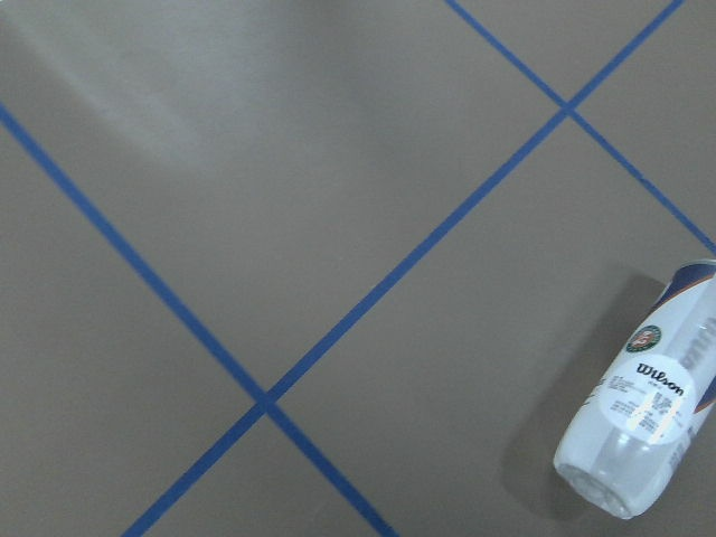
please estimate depth for point (153, 274)
(Unit: millimetres) A rough figure will do. Format: JSON

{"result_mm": 405}

What's the camera depth reading for point (636, 415) in millimetres? A rough figure will do. Format: JSON

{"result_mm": 368}

how far away is point (159, 433) from the camera in this shot
(Unit: millimetres) A rough figure will do. Format: JSON

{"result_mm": 374}

How far into the scene is point (424, 305), counting from the camera in millimetres? A rough figure will do. Format: JSON

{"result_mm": 438}

Find the distance between point (199, 437) and the camera. (Unit: millimetres) A rough figure will do. Format: JSON

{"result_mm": 378}

please estimate depth for point (631, 323)
(Unit: millimetres) A rough figure will do. Format: JSON

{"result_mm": 468}

Where along the depth axis is point (492, 246), counting from the camera in millimetres? A rough figure will do. Format: JSON

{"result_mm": 466}

